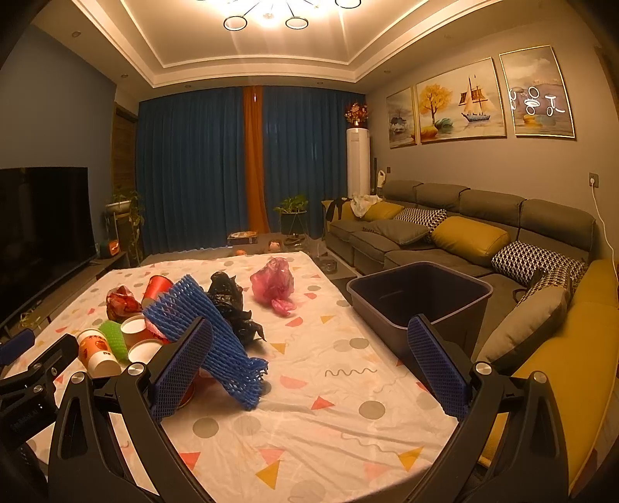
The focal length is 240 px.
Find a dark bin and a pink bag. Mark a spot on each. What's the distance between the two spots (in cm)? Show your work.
Dark bin: at (452, 299), depth ≈ 39.5 cm
Pink bag: at (274, 281), depth ≈ 48.9 cm
Gap in the image plane ≈ 34.9 cm
Depth gap = 48.9 − 39.5 = 9.4 cm
Total distance = √(gap in the image plane² + depth gap²) = √(34.9² + 9.4²) = 36.1 cm
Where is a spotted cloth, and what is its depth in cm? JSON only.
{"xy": [342, 425], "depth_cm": 20.9}
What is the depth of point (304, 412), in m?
0.229
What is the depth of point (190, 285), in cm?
28.0
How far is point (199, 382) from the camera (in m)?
0.267
